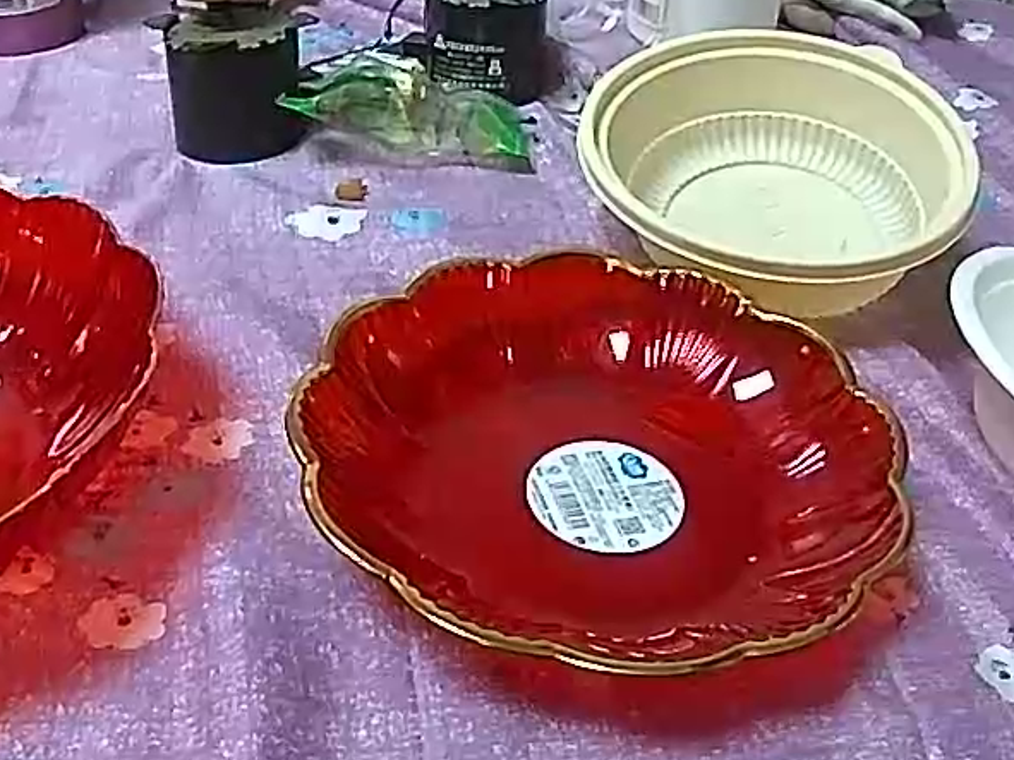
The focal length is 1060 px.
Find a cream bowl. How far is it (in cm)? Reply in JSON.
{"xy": [778, 167], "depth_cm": 39.4}
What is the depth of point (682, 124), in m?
0.39
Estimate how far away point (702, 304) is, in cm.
31.1
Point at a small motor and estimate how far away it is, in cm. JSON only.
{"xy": [488, 35], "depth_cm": 44.6}
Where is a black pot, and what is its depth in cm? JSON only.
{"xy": [235, 81], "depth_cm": 40.4}
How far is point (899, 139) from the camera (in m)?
0.36
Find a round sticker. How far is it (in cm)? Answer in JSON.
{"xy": [597, 458], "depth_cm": 29.3}
